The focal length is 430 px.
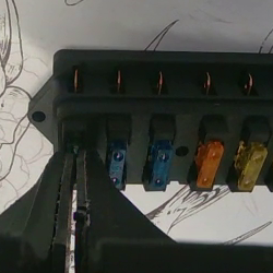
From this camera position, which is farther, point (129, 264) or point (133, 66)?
point (133, 66)

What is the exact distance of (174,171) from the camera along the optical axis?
16.2 centimetres

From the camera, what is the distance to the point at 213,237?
241 mm

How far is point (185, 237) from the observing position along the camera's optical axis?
0.239 meters

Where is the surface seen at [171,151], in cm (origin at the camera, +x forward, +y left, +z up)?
(14.9, -1.2, -0.5)

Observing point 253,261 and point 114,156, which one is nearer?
point 253,261

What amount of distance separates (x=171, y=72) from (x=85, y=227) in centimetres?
9.0

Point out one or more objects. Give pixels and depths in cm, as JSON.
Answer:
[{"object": "fuse box", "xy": [185, 105], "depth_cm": 15.1}]

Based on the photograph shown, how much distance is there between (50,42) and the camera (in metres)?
0.155

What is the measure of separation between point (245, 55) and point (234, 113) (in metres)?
0.027

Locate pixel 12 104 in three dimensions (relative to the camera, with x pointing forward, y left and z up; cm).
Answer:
(17.1, 5.1, 1.3)

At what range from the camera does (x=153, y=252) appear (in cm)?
3.5

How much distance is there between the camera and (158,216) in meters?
0.226

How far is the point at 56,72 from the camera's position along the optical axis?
6.12 inches

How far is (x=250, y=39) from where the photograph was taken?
0.165 m

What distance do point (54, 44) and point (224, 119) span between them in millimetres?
67

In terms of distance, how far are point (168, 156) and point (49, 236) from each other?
7.9cm
